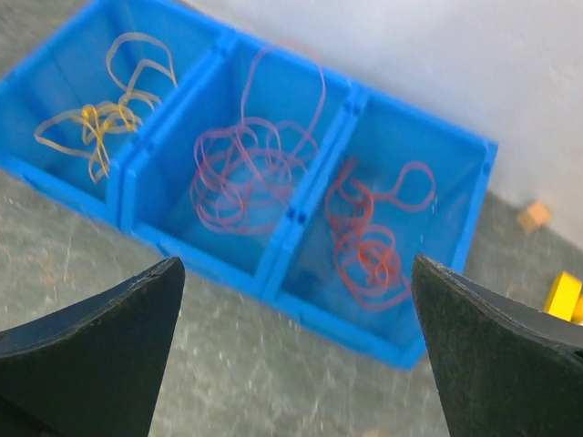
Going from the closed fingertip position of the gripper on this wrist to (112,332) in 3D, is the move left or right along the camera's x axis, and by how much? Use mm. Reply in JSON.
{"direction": "left", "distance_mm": 45}

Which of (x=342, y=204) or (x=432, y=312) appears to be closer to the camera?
(x=432, y=312)

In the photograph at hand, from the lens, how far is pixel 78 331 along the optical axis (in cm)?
8.1

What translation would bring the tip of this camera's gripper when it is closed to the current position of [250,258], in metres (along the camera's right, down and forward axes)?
(-0.047, 0.026, 0.289)

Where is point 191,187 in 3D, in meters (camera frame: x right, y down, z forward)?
(-0.116, -0.037, 0.462)

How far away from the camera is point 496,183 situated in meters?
0.500

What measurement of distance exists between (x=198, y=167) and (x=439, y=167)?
0.918 ft

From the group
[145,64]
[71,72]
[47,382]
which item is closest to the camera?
[47,382]

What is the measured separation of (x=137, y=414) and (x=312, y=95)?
1.277 feet

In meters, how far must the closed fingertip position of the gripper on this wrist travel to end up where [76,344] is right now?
0.083

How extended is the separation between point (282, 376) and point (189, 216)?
20.2 cm

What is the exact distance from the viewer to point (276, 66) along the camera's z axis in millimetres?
430

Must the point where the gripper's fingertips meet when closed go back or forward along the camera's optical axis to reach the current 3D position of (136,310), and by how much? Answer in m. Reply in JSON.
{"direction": "back", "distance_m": 0.042}

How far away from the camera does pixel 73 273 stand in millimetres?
417

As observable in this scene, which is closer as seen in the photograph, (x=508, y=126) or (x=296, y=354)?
(x=296, y=354)

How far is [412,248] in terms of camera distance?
461 millimetres

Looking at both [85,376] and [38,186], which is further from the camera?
[38,186]

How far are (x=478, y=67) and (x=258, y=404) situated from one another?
40.9 centimetres

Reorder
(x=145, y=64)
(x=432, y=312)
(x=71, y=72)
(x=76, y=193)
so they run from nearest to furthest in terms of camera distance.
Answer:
(x=432, y=312) → (x=76, y=193) → (x=71, y=72) → (x=145, y=64)

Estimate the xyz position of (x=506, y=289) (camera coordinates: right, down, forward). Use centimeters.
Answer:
(25.4, 8.4, 45.5)

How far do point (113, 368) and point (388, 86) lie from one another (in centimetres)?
47.7

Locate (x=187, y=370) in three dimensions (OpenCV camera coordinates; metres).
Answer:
(-0.103, 0.151, 0.389)

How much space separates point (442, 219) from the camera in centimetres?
43.4

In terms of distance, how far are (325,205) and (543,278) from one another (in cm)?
27.8

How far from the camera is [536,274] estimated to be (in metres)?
0.467

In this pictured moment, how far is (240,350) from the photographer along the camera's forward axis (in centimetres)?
40.1

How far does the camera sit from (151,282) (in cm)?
11.9
